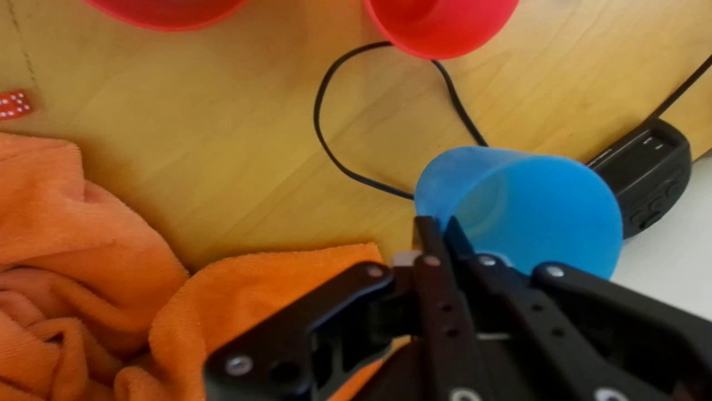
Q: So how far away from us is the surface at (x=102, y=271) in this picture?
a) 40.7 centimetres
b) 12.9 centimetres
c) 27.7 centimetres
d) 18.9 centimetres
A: c) 27.7 centimetres
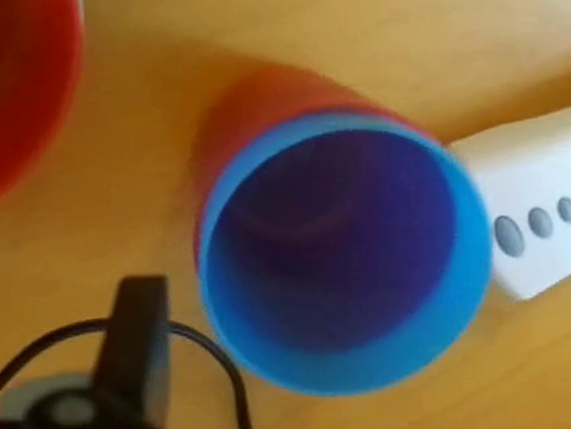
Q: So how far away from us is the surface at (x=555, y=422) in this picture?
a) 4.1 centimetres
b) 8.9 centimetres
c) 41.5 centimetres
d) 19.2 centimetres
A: c) 41.5 centimetres
